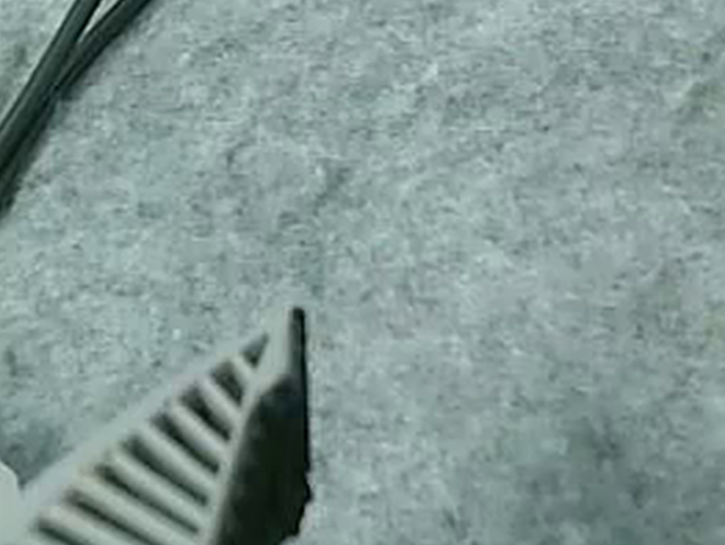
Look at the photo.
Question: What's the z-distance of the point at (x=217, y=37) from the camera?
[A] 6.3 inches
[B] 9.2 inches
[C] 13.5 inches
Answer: B

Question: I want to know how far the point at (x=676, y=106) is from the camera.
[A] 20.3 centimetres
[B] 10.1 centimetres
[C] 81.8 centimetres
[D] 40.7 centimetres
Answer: A

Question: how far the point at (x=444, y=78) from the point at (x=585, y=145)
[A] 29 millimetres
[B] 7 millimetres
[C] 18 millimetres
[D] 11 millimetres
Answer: A

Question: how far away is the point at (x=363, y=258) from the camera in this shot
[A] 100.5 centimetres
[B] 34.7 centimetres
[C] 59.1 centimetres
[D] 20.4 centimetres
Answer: D

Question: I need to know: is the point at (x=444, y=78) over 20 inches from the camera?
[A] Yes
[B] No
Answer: B

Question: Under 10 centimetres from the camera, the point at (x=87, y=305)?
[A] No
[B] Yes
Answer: A

